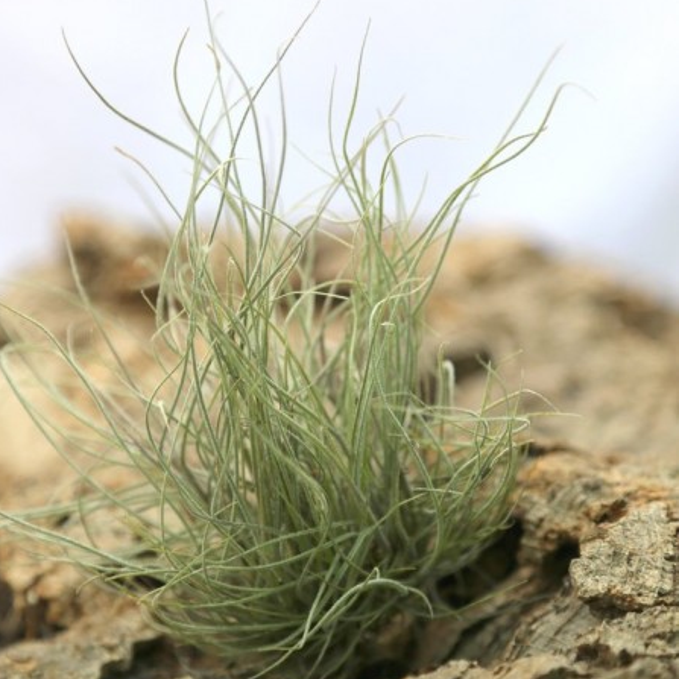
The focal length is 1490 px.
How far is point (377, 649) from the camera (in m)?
0.21
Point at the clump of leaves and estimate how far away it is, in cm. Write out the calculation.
Pixel: (284, 410)
Opposite edges: (262, 675), (289, 46)
Size in the image = √((289 − 262)² + (675 − 46)²) = 630 px
Physical size ≈ 9.0 cm
Depth = focal length × physical size ÷ size in the image = 1490 × 9.0 ÷ 630 = 21.3 cm
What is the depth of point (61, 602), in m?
0.25
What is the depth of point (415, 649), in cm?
21.7
